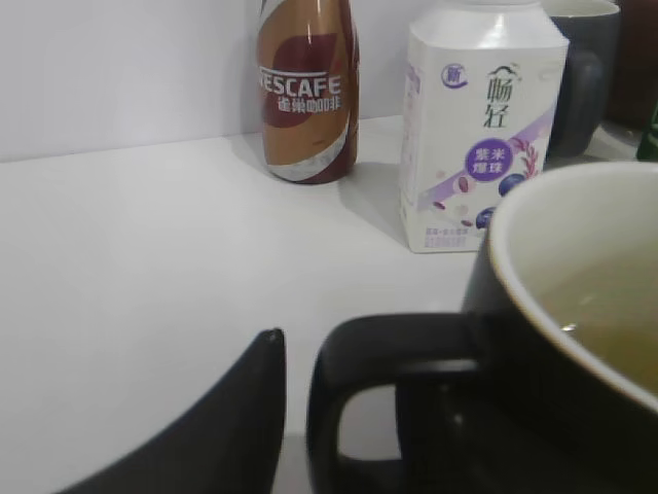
distance camera the spot at x=293, y=35
Give it in centimeters. ~25.2 cm
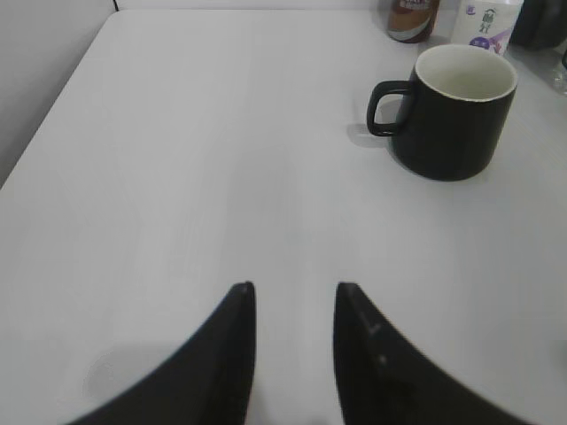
distance camera the black cup at x=456, y=110
Give it in centimeters. ~33.9 cm
